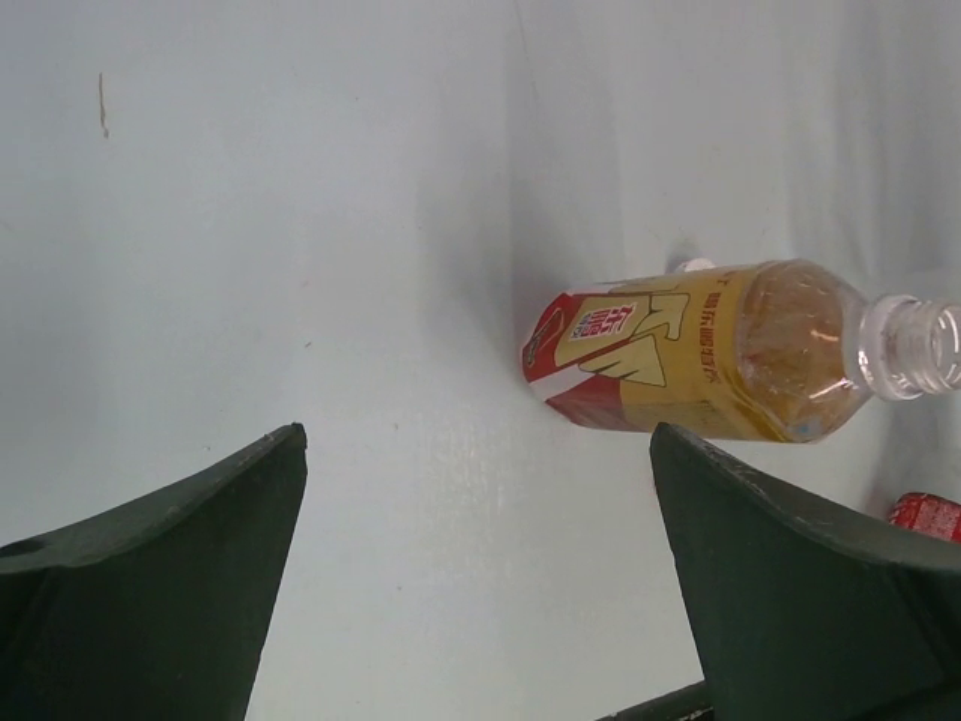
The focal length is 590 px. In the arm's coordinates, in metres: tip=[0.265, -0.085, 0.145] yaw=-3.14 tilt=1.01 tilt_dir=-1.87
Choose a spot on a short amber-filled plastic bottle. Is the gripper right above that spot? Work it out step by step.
Short amber-filled plastic bottle: at (769, 352)
Going straight down, the gripper lands at: (361, 420)
Gap right in the picture ≈ 0.100 m
Gap up in the picture ≈ 0.023 m
Picture right, in the arm's axes = (cos(yaw), sin(yaw)) = (cos(-3.14), sin(-3.14)) = (-1.000, -0.002)
Picture up, in the arm's axes = (-sin(yaw), cos(yaw)) = (0.002, -1.000)
Move = gap right · picture right + gap up · picture up = 0.100 · (-1.000, -0.002) + 0.023 · (0.002, -1.000) = (-0.100, -0.023) m
Target = tip + move = (0.265, -0.085) + (-0.100, -0.023) = (0.165, -0.108) m
Length of the move = √((-0.100)² + (-0.023)²) = 0.103 m
Lined up (within 0.02 m)? 0.103 ≥ 0.02, so no
